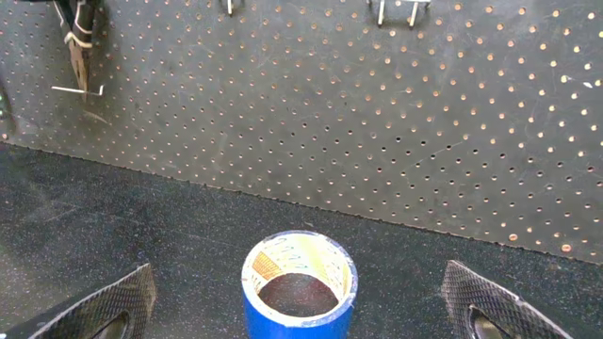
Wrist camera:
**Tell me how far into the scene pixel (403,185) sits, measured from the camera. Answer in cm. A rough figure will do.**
35 cm

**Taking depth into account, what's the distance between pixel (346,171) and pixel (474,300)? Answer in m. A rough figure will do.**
0.28 m

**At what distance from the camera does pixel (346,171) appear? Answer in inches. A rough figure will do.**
14 in

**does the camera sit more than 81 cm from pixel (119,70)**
no

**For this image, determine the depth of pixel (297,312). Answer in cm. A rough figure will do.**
26 cm

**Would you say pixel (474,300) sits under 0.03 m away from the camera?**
no

